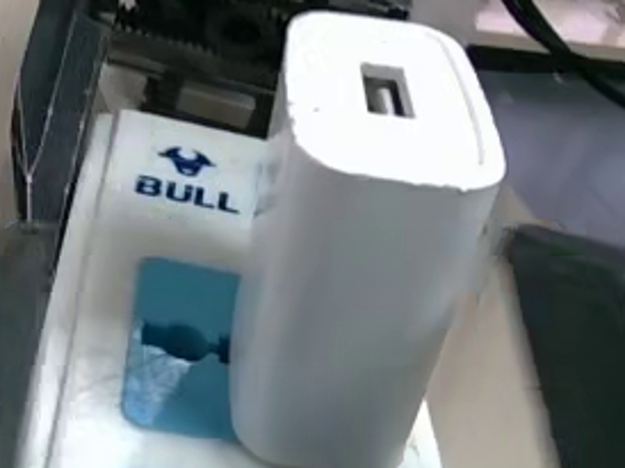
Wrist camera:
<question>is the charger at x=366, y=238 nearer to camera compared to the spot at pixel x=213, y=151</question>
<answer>Yep.</answer>
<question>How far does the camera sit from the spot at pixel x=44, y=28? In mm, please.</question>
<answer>175 millimeters.</answer>
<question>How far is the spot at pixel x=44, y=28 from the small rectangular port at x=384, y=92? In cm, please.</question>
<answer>9.3 centimeters.</answer>
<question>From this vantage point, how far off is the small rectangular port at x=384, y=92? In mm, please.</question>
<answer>110 millimeters.</answer>
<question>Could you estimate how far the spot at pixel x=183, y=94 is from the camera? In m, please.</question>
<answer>0.209 meters.</answer>
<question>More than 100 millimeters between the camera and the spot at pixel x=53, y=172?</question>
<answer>Yep.</answer>
